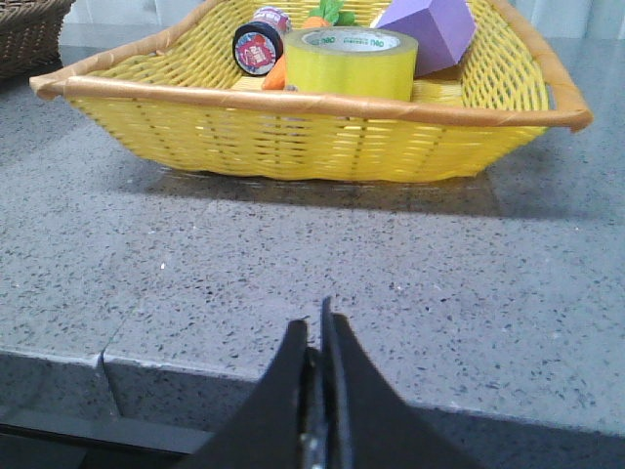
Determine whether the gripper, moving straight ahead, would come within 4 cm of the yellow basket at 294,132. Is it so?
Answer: Yes
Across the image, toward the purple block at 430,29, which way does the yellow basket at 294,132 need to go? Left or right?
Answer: Right
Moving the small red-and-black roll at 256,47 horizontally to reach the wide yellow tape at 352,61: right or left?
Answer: Right
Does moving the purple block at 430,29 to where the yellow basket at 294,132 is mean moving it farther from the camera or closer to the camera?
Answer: Closer
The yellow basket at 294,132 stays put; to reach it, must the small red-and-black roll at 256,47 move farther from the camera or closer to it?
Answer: Closer
